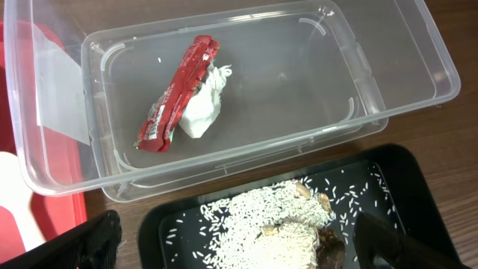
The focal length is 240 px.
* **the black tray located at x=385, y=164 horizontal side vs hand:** Right
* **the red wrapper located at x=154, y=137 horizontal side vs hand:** Left
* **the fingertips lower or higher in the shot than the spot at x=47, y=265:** Higher
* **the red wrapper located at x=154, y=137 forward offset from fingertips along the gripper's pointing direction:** 11.5 cm
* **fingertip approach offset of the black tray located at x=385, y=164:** 15.4 cm
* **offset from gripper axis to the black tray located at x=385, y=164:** Right: 16.1 cm and down: 6.9 cm
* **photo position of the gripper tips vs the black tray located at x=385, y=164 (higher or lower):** Lower
